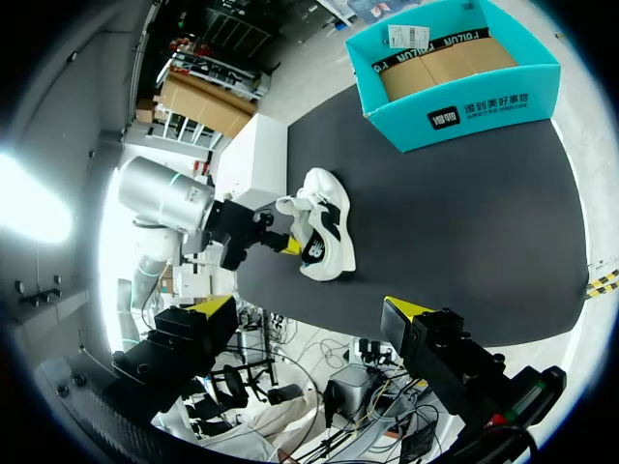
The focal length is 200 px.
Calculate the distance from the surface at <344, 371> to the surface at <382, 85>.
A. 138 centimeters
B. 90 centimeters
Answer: A. 138 centimeters
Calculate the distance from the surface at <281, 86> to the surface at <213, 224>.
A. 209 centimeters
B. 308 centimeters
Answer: B. 308 centimeters
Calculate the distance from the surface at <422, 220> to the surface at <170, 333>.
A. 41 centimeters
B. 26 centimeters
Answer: A. 41 centimeters
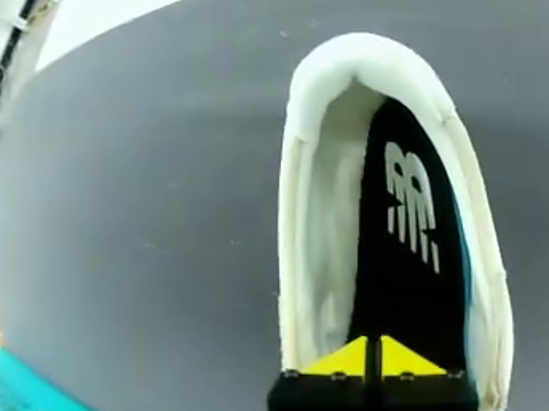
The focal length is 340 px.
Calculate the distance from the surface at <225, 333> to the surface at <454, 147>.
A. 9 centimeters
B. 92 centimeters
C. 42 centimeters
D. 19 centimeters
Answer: D. 19 centimeters
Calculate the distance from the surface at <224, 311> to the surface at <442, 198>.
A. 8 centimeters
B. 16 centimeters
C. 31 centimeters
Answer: B. 16 centimeters
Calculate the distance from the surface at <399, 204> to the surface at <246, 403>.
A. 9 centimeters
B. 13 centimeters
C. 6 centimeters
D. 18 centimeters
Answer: D. 18 centimeters
